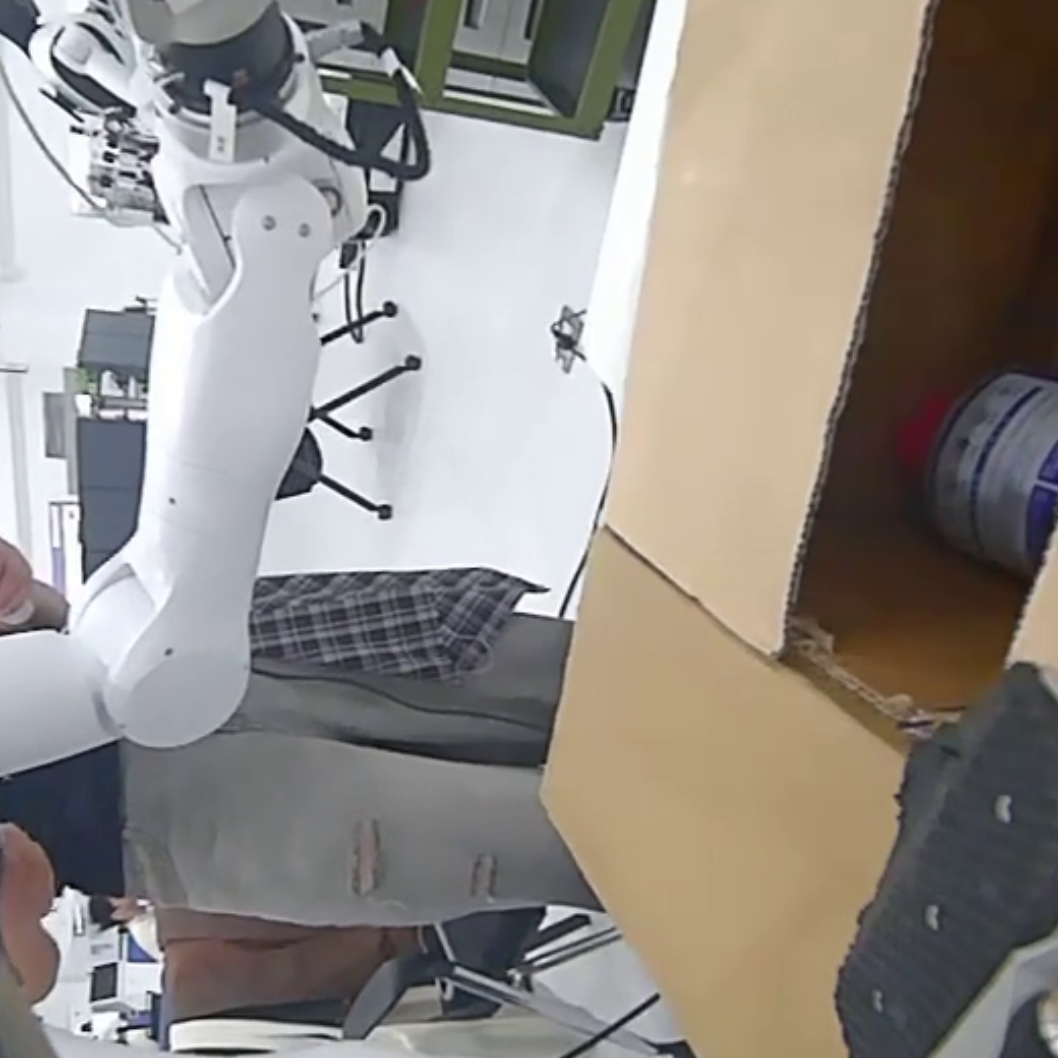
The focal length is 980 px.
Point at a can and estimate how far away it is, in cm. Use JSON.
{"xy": [1000, 458], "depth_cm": 29.0}
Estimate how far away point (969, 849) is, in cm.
8.6
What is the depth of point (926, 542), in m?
0.336
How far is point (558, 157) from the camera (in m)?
2.153
